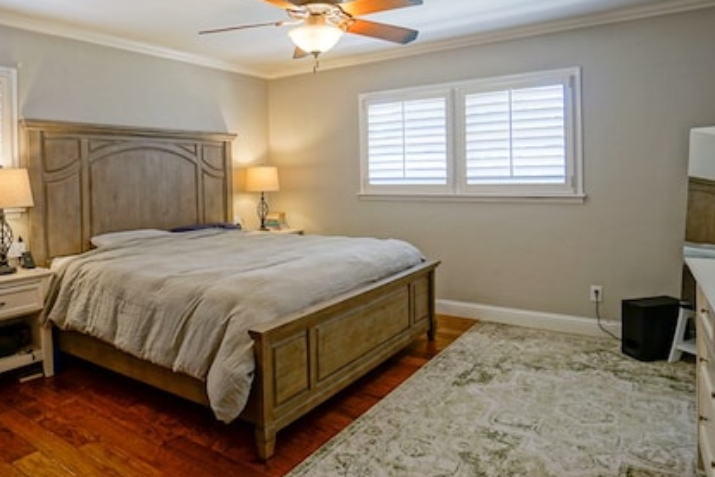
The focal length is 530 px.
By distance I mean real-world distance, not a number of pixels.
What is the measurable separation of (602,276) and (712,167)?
1105mm

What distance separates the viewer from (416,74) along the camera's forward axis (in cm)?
505

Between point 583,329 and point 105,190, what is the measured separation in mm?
4110

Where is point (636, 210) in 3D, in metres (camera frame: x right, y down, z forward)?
(2.14, -0.23, 4.32)

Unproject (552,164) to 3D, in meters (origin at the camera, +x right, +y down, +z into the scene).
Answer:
(1.60, -0.63, 4.54)

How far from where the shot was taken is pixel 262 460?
2619 millimetres

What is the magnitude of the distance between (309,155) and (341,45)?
4.39 ft

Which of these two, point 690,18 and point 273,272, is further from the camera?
point 690,18

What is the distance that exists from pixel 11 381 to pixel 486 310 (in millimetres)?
3833

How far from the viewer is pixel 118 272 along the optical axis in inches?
126

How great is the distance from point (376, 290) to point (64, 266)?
2182 mm

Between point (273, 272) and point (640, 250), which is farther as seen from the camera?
point (640, 250)

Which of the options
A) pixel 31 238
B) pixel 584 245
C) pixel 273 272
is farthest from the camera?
pixel 584 245

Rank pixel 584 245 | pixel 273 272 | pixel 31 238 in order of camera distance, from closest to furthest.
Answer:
pixel 273 272 < pixel 31 238 < pixel 584 245

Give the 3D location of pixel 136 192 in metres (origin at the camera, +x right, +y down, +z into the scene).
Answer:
(-1.97, -0.41, 4.49)

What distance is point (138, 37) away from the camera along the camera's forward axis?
4.29m

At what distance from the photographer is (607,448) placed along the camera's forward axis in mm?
2821

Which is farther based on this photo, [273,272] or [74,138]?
[74,138]

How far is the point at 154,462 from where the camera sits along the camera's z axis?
2.58 meters

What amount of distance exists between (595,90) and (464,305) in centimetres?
215

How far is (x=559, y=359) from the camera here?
4028 millimetres

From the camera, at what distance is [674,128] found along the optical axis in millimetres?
4137

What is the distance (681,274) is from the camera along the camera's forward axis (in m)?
4.23
